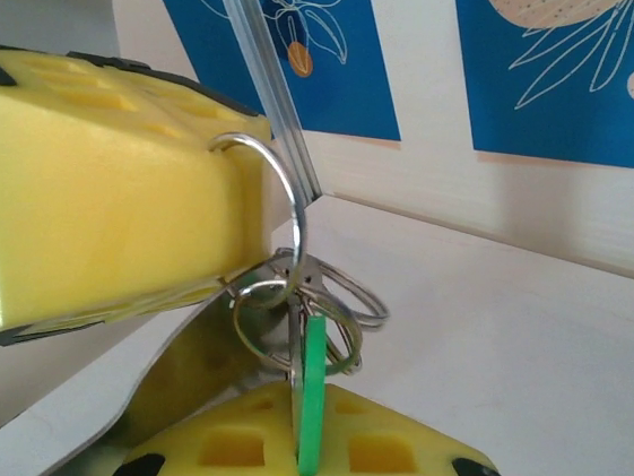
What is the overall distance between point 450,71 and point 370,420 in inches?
21.95

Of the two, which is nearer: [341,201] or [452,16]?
[452,16]

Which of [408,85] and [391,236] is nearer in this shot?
[408,85]

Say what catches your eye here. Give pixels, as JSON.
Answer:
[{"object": "green-headed key", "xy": [313, 355]}, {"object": "big ring", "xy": [300, 219]}]

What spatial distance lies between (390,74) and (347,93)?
0.333 ft

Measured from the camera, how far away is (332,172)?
2.859 feet

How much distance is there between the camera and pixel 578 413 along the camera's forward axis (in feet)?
1.329

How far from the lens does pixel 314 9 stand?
66.5cm

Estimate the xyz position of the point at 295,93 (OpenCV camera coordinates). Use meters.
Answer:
(-0.040, -0.265, 0.819)

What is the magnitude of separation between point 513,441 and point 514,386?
60mm

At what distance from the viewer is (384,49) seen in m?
0.611

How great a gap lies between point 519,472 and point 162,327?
0.532 metres

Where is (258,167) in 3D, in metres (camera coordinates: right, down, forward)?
(-0.008, -0.009, 0.060)

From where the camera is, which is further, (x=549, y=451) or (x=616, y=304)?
(x=616, y=304)

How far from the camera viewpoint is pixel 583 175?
50.2cm

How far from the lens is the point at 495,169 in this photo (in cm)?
58.5

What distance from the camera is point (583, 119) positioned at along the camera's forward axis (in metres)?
0.470

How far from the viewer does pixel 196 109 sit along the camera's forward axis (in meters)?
0.084
